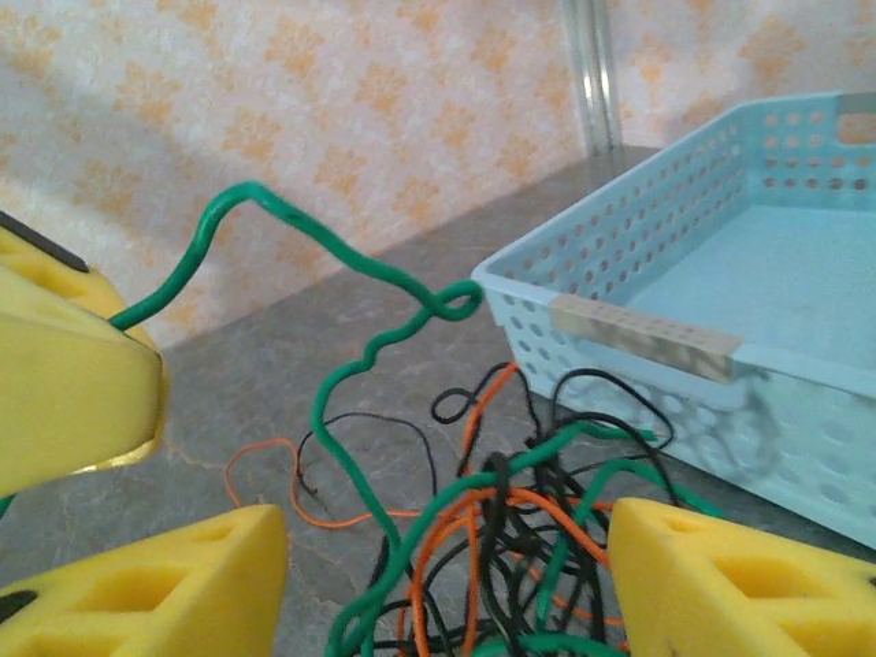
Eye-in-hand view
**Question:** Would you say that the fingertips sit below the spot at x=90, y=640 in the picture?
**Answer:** No.

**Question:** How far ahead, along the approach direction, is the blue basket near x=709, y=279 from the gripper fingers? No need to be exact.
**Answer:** About 0.26m.

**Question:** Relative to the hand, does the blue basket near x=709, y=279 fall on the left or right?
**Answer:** I'd say right.

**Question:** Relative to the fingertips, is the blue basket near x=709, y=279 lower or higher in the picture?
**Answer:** In the picture, the blue basket near x=709, y=279 appears higher than the fingertips.

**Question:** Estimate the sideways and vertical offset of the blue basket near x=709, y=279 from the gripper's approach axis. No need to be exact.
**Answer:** It's 0.18m right and 0.06m down.

